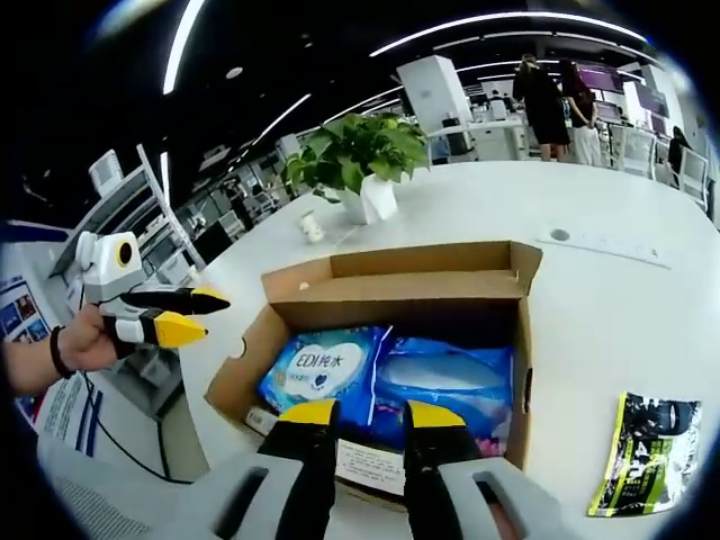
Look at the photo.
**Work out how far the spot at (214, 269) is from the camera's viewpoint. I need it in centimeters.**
104.6 cm.

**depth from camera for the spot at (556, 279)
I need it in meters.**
0.251 m.

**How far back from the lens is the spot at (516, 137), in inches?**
85.6 in.

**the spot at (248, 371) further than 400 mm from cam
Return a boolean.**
False

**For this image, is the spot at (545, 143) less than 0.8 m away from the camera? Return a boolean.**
False

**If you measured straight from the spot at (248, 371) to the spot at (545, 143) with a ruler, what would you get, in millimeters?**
2874 mm.

